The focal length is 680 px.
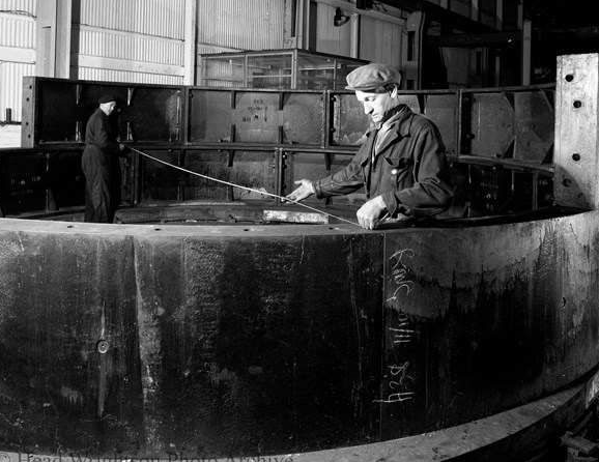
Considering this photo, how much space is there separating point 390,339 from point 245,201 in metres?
8.14

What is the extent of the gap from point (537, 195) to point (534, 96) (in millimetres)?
1106

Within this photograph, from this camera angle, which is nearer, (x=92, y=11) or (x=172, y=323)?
(x=172, y=323)

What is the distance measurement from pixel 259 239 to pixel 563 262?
1744 millimetres

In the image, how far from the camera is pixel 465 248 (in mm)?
2971

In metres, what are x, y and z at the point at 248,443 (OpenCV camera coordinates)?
(-0.20, 0.83, 2.67)

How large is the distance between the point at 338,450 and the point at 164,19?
13.2 meters

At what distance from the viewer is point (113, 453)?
103 inches

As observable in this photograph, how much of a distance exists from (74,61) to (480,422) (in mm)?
11592

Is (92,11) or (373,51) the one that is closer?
(92,11)

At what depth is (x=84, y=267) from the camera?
8.45ft

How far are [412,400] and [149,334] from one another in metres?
1.13

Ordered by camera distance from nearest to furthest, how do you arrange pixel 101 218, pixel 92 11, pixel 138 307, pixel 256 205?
1. pixel 138 307
2. pixel 101 218
3. pixel 256 205
4. pixel 92 11

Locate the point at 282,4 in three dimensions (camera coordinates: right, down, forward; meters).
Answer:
(-0.42, -5.61, 16.95)

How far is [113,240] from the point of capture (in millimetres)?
2565

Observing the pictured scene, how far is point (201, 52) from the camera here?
15.1 m

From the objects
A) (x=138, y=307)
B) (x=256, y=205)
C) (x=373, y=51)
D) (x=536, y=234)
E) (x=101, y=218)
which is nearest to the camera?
(x=138, y=307)

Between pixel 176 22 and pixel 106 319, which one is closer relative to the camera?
pixel 106 319

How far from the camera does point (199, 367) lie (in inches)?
102

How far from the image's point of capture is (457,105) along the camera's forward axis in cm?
853

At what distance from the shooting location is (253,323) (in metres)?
2.62

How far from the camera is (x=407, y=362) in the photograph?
2.85 metres

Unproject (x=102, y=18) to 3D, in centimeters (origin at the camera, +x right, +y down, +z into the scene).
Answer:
(-381, -411, 1321)
